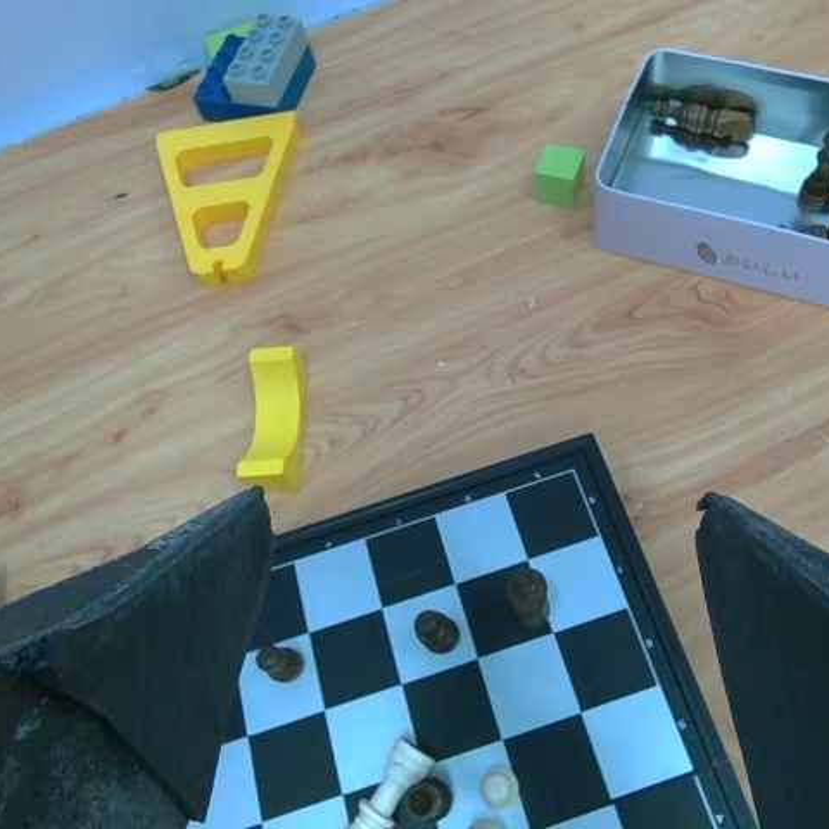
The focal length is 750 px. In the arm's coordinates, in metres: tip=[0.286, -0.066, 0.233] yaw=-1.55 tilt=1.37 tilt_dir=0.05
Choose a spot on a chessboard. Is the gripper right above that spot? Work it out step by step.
Chessboard: pixel (560, 700)
Going straight down, the gripper lands at: (541, 669)
Error right in the picture ≈ 0.008 m
Error up in the picture ≈ -0.013 m
Picture right, in the arm's axes = (cos(yaw), sin(yaw)) = (cos(-1.55), sin(-1.55)) = (0.021, -1.000)
Picture up, in the arm's axes = (-sin(yaw), cos(yaw)) = (1.000, 0.021)
Move = error right * picture right + error up * picture up = 0.008 * (0.021, -1.000) + (-0.013) * (1.000, 0.021) = (-0.013, -0.008) m
Goal = tip + move = (0.286, -0.066) + (-0.013, -0.008) = (0.273, -0.074) m
Length of the move = sqrt((-0.013)^2 + (-0.008)^2) = 0.015 m
Lined up (within 0.02 m)? 0.015 < 0.02, so yes
